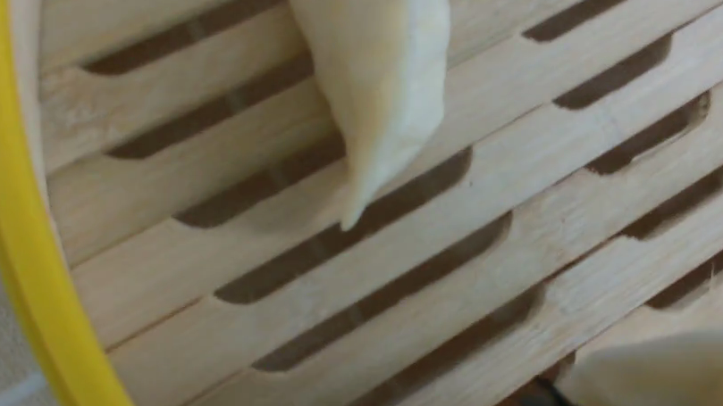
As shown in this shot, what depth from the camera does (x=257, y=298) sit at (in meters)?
0.14

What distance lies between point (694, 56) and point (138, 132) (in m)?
0.12

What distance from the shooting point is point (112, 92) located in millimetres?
139

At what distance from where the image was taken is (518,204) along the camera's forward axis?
0.16 m

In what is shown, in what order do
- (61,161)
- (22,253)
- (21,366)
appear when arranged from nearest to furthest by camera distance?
(22,253), (61,161), (21,366)

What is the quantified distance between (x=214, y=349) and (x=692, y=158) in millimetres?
105

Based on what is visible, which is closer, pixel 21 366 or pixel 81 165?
pixel 81 165

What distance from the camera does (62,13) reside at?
139mm

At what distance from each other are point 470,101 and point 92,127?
0.07 m

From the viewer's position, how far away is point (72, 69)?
138mm

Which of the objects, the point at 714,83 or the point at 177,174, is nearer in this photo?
the point at 177,174

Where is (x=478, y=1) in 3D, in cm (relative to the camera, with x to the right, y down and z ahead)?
(2.3, -4.0, 16.4)

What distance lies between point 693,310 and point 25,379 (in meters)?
0.13

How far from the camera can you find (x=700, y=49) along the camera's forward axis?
6.86 inches

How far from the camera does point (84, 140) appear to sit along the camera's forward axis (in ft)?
0.45

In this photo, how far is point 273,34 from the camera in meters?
0.15

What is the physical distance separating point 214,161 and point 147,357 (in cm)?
3.5

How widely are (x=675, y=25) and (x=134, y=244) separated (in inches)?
4.72

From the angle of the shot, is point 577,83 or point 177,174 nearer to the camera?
point 177,174

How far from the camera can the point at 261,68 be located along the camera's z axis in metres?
0.15

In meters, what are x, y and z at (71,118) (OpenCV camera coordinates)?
(-0.048, -0.014, 0.137)

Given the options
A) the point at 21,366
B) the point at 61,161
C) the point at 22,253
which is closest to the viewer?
the point at 22,253

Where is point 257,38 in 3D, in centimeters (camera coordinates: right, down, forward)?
(-1.9, -2.9, 14.8)
